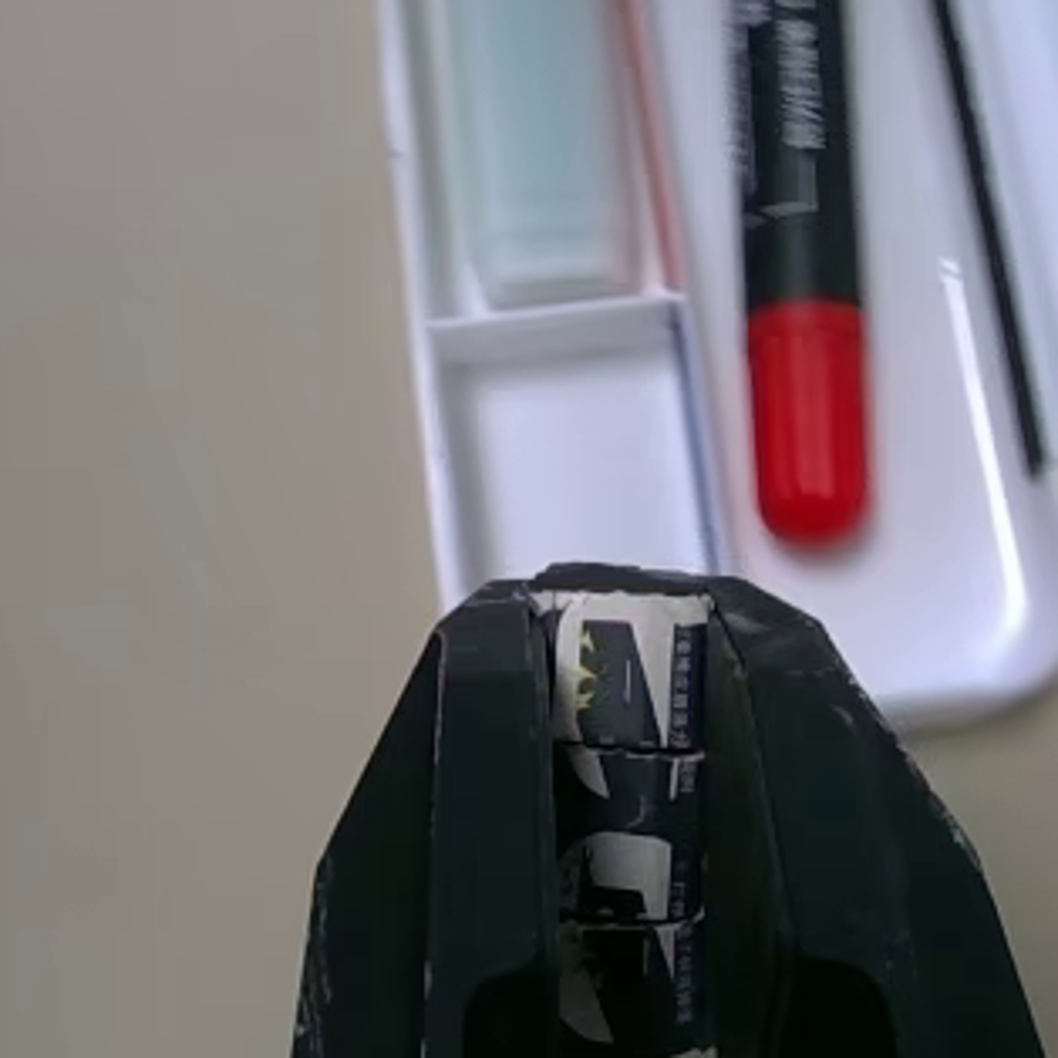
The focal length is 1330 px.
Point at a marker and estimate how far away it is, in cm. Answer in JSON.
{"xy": [783, 32], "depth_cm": 19.4}
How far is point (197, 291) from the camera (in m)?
0.205
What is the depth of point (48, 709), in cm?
19.1
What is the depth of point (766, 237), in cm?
19.0
